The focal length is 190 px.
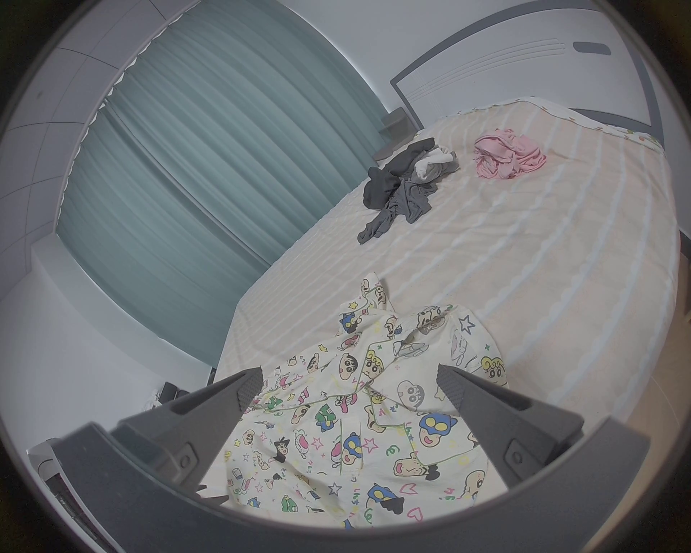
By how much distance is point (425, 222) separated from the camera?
472 mm

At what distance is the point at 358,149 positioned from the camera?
55.29 inches

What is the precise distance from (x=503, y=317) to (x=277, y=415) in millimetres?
489

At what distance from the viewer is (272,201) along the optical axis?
1.381 metres

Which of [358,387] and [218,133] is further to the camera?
[218,133]

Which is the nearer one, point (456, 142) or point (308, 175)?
point (456, 142)

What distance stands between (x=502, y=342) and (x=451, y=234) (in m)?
0.260

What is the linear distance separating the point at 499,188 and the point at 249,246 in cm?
165.5

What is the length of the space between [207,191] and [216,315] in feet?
4.005

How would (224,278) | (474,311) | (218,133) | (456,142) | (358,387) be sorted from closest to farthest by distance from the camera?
(474,311) < (358,387) < (456,142) < (218,133) < (224,278)

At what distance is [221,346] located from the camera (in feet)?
6.261

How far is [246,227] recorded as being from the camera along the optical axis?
4.625ft

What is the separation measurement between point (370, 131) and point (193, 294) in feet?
7.378

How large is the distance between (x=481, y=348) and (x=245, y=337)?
2.979ft

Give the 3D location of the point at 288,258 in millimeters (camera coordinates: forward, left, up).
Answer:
(1164, 368, 117)

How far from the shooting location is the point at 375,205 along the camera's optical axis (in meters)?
0.696

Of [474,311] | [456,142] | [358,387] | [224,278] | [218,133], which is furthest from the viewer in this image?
[224,278]

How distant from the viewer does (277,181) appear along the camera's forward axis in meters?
1.323

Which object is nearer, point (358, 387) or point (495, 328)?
point (495, 328)

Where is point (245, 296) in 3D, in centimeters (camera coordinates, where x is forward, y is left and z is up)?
(132.1, 76.9, -15.6)

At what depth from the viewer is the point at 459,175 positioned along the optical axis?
0.485 m

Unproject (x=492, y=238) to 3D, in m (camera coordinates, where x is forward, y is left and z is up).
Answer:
(0.299, -0.285, 0.074)

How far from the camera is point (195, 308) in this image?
1.592 meters
